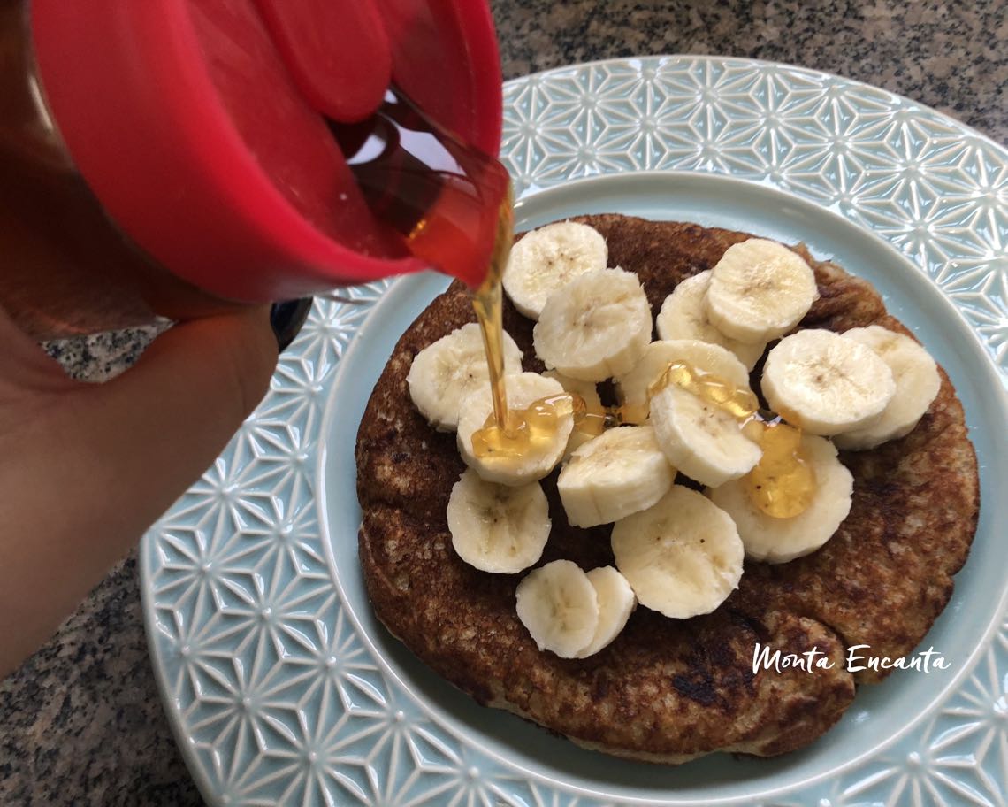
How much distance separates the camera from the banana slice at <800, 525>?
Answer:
Roughly 0.289 meters.
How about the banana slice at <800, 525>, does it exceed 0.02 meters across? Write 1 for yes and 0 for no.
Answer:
1
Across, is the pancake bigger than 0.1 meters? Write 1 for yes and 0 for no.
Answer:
1
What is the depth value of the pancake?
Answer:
Roughly 0.289 meters.
